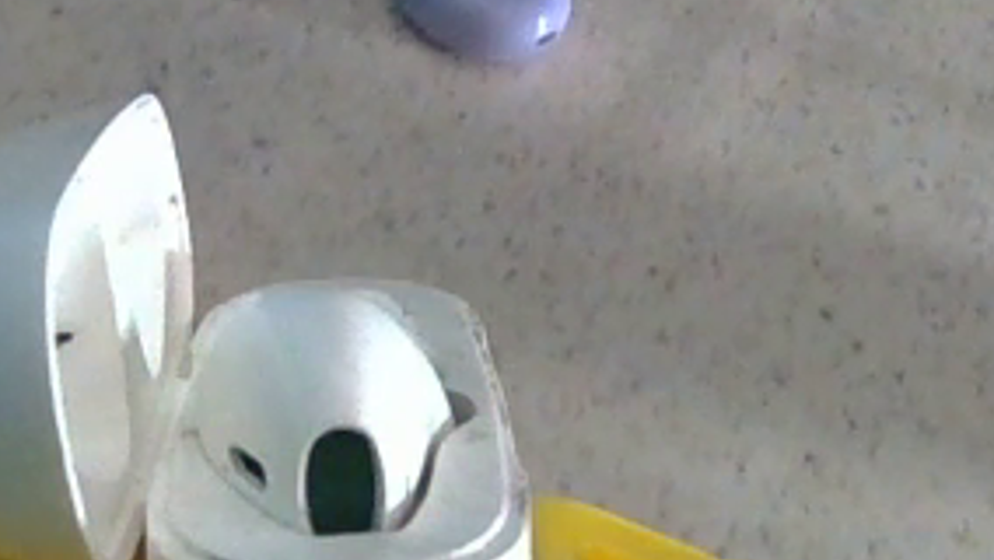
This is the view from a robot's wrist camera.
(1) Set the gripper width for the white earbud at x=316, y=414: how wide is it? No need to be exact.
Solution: The physical width of the white earbud at x=316, y=414 comes out to 14 mm.
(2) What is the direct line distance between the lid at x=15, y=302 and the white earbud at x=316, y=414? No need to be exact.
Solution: The straight-line distance between the lid at x=15, y=302 and the white earbud at x=316, y=414 is 16 mm.
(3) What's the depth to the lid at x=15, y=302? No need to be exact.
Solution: Measured from the camera, the lid at x=15, y=302 is 64 mm away.
